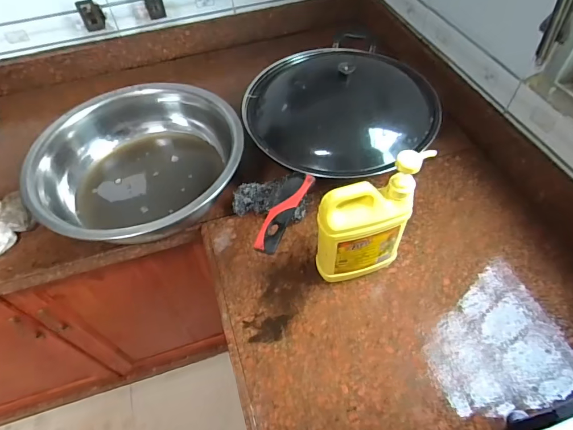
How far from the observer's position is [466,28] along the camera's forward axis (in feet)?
2.392

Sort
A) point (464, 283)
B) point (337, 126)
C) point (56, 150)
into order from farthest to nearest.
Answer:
point (337, 126)
point (56, 150)
point (464, 283)

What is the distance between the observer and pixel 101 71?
0.992 m

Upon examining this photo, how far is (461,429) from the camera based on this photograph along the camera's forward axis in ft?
1.631

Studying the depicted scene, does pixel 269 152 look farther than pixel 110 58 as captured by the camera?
No

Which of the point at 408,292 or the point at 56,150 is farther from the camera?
the point at 56,150

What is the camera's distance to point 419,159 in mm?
454

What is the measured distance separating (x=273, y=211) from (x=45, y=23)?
0.786 m

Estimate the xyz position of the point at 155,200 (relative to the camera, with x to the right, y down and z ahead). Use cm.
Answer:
(-24.9, -2.7, 72.1)

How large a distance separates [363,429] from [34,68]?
106.8 centimetres

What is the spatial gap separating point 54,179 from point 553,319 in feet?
2.771

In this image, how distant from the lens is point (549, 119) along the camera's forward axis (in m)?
0.627

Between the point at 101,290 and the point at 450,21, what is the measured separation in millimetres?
914

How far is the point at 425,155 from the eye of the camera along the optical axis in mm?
466

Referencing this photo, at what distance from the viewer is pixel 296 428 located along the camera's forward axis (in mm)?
505

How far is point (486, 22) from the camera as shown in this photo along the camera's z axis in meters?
0.669

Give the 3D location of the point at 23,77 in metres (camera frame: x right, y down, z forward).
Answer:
(-0.657, -0.344, 0.945)

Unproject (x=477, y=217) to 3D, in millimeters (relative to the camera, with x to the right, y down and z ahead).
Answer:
(341, 5, 684)

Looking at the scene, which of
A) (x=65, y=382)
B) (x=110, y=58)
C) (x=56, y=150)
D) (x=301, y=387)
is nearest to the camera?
(x=301, y=387)

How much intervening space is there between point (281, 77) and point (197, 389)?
42.09 inches

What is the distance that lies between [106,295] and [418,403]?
2.178ft

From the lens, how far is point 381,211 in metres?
0.494

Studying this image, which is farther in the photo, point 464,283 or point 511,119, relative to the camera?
point 511,119
